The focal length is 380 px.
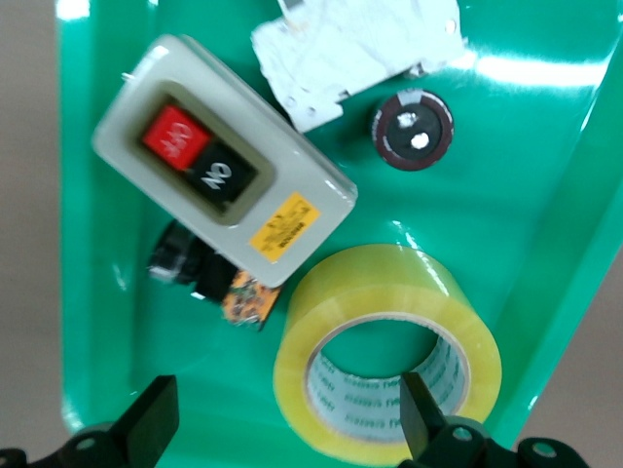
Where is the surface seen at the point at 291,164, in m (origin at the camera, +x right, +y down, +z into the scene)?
(-0.009, -0.028, 0.145)

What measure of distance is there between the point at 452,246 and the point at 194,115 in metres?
0.145

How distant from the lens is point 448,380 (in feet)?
0.666

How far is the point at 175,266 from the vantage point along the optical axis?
0.181 metres

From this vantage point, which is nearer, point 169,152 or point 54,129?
point 169,152

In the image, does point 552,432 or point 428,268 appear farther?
point 552,432

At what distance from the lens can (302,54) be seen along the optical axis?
146 millimetres

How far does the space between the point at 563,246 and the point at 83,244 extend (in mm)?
240

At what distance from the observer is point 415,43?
14.4cm

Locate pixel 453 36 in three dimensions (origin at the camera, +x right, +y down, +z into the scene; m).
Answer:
(0.053, -0.077, 0.144)

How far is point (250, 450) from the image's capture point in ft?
0.794

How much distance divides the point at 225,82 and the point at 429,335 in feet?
0.584

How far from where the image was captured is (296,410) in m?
0.193

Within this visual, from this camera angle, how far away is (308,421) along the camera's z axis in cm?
19.5

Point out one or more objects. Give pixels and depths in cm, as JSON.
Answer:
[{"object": "grey switch box", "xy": [224, 185], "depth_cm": 14.6}, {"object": "tape", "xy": [390, 341], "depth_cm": 22.8}, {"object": "small black knob", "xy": [413, 128], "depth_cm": 14.1}]

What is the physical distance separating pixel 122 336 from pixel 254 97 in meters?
0.166

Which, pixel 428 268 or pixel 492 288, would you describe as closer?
pixel 428 268

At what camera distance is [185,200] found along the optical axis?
5.83 inches
